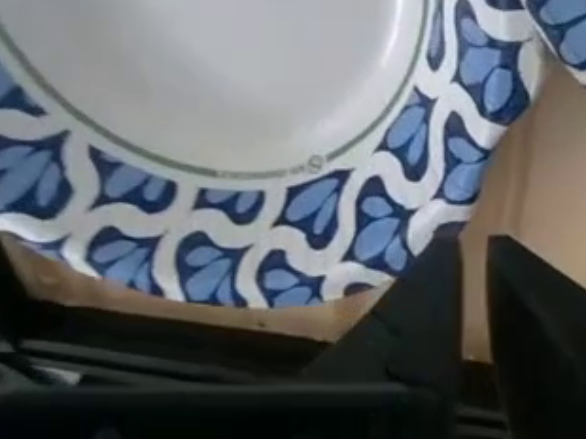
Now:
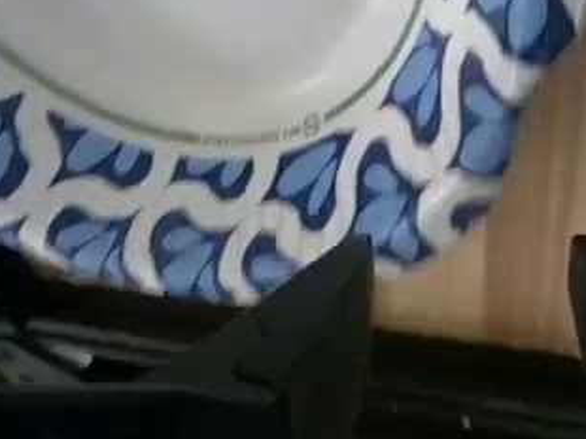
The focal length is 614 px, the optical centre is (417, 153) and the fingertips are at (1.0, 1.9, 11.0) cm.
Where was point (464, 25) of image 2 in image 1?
[448, 92]
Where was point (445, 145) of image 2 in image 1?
[431, 180]
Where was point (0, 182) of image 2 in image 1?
[49, 205]
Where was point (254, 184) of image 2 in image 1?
[265, 211]
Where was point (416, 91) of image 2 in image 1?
[407, 140]
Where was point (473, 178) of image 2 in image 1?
[453, 206]
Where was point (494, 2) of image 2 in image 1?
[473, 79]
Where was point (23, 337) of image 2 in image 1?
[13, 357]
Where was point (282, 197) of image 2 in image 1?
[290, 222]
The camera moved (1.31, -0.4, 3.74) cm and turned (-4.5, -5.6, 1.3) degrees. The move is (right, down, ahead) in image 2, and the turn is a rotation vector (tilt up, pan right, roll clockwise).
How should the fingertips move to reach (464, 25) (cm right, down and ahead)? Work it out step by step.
In image 1: (448, 92)
Lens distortion: small
Corrected for the turn = (448, 92) rotated by (4.5, 5.6, -1.3) degrees = (507, 41)
Parallax in x = 507 − 464 = 43 px
Pixels from centre = 507 − 417 = 90 px
Depth = (focal length × move right − pixels from centre × move ahead) ÷ parallax = (614 × 1.31 − 90 × 3.74) ÷ 43 = (804.34 − 336.6) ÷ 43 = 467.74 ÷ 43 = 10.9 cm
Right of the camera = (x − centre x) × depth ÷ focal length = (464 − 417) × 10.9 ÷ 614 = 0.8 cm
Down from the camera = (y − centre y) × depth ÷ focal length = (25 − 153) × 10.9 ÷ 614 = -2.3 cm
Offset = (right, down, depth) − fingertips = (0.8, -2.3, 10.9) − (1.0, 1.9, 11.0) = (-0.2, -4.2, -0.1) cm
Between the fingers? no
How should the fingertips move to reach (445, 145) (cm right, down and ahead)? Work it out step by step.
In image 1: (431, 180)
Lens distortion: small
Corrected for the turn = (431, 180) rotated by (4.5, 5.6, -1.3) degrees = (491, 131)
Parallax in x = 491 − 445 = 46 px
Pixels from centre = 491 − 417 = 74 px
Depth = (focal length × move right − pixels from centre × move ahead) ÷ parallax = (614 × 1.31 − 74 × 3.74) ÷ 46 = (804.34 − 276.76) ÷ 46 = 527.58 ÷ 46 = 11.5 cm
Right of the camera = (x − centre x) × depth ÷ focal length = (445 − 417) × 11.5 ÷ 614 = 0.5 cm
Down from the camera = (y − centre y) × depth ÷ focal length = (145 − 153) × 11.5 ÷ 614 = -0.1 cm
Offset = (right, down, depth) − fingertips = (0.5, -0.1, 11.5) − (1.0, 1.9, 11.0) = (-0.5, -2.0, 0.5) cm
Between the fingers? maybe
